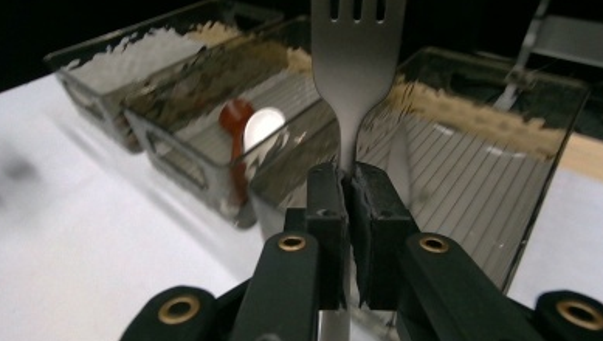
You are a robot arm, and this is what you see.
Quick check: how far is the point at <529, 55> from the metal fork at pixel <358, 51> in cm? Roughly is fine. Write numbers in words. one hundred sixty-six centimetres
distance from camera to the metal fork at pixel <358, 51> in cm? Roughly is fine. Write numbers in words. nine centimetres
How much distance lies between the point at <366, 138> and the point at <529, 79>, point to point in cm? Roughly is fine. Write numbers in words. fifteen centimetres
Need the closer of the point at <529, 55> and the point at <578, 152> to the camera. the point at <578, 152>
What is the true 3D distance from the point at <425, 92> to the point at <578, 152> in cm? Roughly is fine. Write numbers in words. seventeen centimetres
